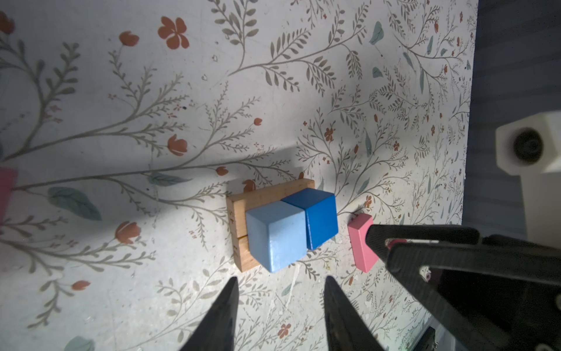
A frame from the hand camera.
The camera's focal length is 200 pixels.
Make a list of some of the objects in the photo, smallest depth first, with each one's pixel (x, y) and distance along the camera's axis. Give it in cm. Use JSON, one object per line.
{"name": "blue cube", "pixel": [276, 230], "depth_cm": 11.7}
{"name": "wooden block", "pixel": [237, 205], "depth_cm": 13.3}
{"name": "blue cube", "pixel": [319, 206], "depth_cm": 13.7}

